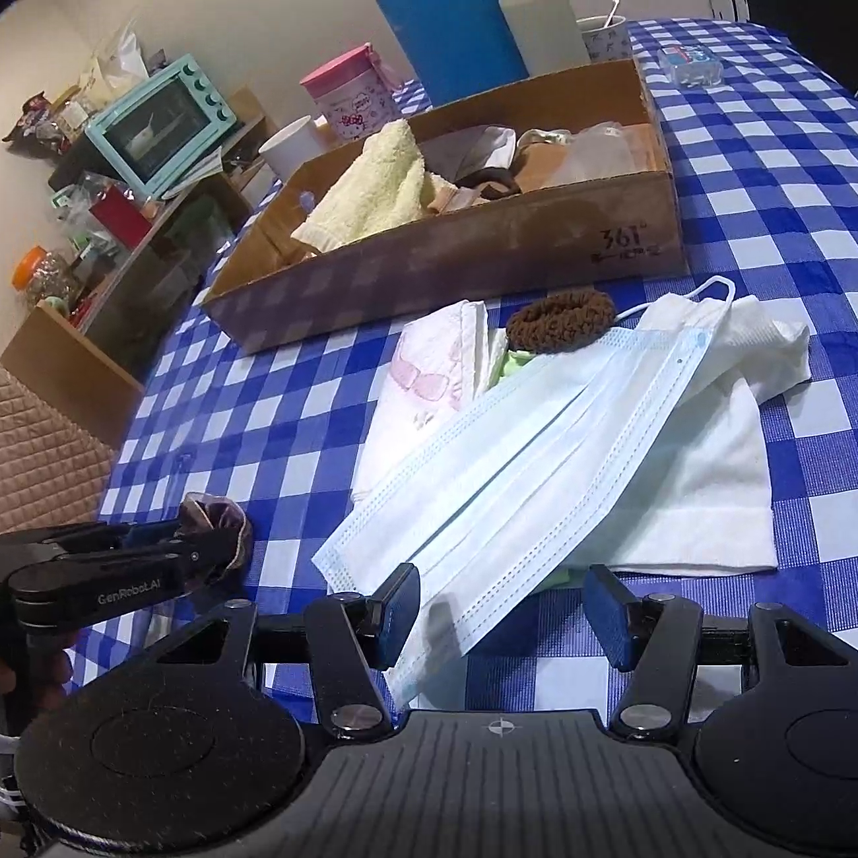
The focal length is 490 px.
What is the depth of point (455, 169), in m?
0.345
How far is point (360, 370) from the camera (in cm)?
29.7
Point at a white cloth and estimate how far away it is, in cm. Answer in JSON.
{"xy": [699, 488], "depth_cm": 17.6}
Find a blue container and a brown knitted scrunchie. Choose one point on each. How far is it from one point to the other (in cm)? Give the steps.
Blue container: at (449, 47), depth ≈ 37.9 cm
Brown knitted scrunchie: at (560, 321), depth ≈ 23.2 cm
Gap across the image ≈ 36.8 cm
Depth gap = 37.9 - 23.2 = 14.7 cm
Total distance = sqrt(gap across the image^2 + depth gap^2) = sqrt(36.8^2 + 14.7^2) = 39.6 cm
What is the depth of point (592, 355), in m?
0.221
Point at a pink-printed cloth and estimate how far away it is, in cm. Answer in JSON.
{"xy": [429, 376], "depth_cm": 24.0}
